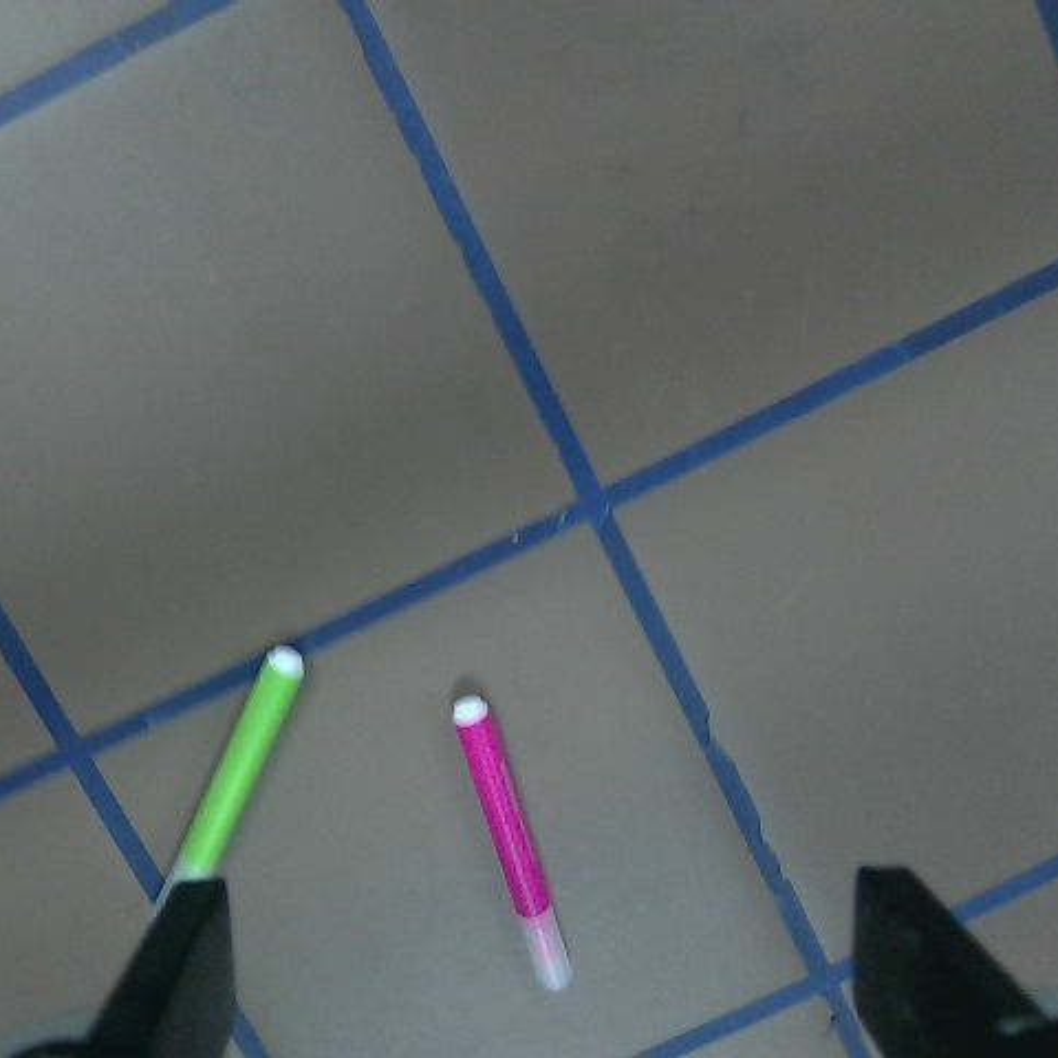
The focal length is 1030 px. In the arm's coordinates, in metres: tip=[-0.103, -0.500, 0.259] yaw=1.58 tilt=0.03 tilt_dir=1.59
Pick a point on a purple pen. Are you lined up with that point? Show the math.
Purple pen: pixel (472, 717)
Going straight down, the gripper lands at: (469, 600)
Offset right in the image ≈ 0.000 m
Offset up in the image ≈ -0.048 m
Image right, in the arm's axes = (cos(yaw), sin(yaw)) = (cos(1.58), sin(1.58)) = (-0.009, 1.000)
Image up, in the arm's axes = (-sin(yaw), cos(yaw)) = (-1.000, -0.009)
Move = offset right · image right + offset up · image up = 0.000 · (-0.009, 1.000) + (-0.048) · (-1.000, -0.009) = (0.048, 0.000) m
Goal = tip + move = (-0.103, -0.500) + (0.048, 0.000) = (-0.055, -0.500) m
Length of the move = √(0.048² + 0.000²) = 0.048 m
Lined up (within 0.02 m)? 0.048 ≥ 0.02, so no
